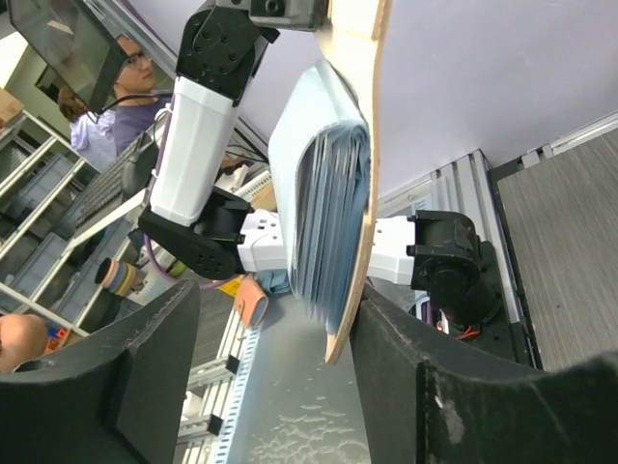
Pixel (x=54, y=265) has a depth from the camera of 332 cm.
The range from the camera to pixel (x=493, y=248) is 57 cm.
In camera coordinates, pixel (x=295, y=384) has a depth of 66 cm.
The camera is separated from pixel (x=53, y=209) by 356 cm.
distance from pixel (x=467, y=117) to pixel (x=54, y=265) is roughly 357 cm
